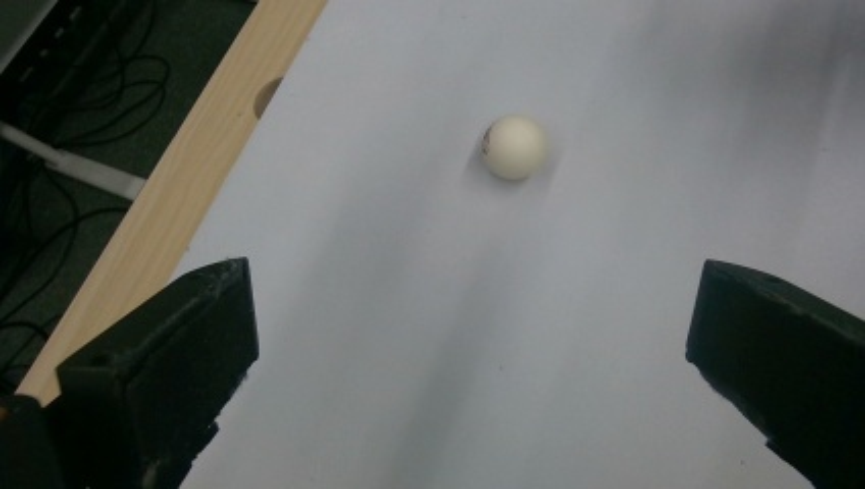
If a divider is placed between the white ping-pong ball and the wooden strip, on which side of it in the image does the white ping-pong ball end up, right or left?
Answer: right
Would turning the camera left reduce the error in centring the wooden strip?
Answer: yes
If y counts upward from the bottom of the image, does min(y of the white ping-pong ball, y of the wooden strip) equal the y of the white ping-pong ball?
Answer: no
